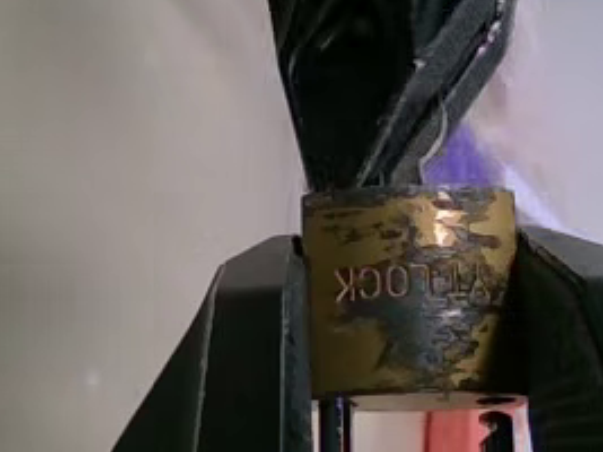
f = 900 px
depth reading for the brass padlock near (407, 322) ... 9.0 cm
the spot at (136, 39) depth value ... 26.3 cm
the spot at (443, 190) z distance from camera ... 9.4 cm
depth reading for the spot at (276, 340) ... 7.6 cm
